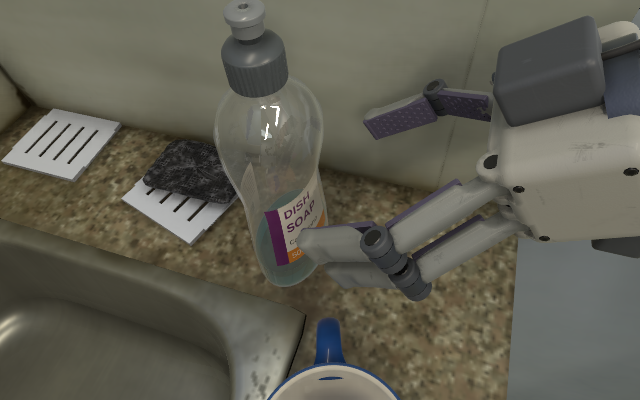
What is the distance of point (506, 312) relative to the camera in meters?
0.324

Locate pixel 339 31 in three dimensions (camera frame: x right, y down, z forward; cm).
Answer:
(1.4, -11.7, 29.2)

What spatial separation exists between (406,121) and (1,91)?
462 millimetres

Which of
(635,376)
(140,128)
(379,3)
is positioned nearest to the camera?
(379,3)

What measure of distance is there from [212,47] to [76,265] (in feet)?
0.746

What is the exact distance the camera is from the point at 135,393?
43.7cm

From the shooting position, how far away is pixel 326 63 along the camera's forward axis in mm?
317

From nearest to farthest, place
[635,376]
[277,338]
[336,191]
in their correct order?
[277,338]
[336,191]
[635,376]

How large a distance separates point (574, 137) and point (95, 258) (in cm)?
37.3

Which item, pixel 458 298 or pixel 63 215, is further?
pixel 63 215

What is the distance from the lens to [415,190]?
0.397 metres

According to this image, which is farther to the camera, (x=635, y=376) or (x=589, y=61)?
(x=635, y=376)

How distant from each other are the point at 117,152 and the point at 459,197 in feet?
1.288

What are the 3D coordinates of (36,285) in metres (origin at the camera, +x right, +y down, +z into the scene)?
(-0.308, 0.093, 0.455)

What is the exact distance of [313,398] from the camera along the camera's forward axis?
0.256 meters

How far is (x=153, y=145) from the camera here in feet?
1.491

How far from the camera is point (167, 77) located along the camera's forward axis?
388mm

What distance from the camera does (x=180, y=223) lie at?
0.386 metres

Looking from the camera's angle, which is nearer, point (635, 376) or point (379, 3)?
point (379, 3)

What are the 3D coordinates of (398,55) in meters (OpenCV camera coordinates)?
(0.055, -0.101, 0.292)

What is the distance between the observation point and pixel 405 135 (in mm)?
349

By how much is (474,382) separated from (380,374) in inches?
2.59

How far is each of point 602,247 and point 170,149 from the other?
1.235 ft
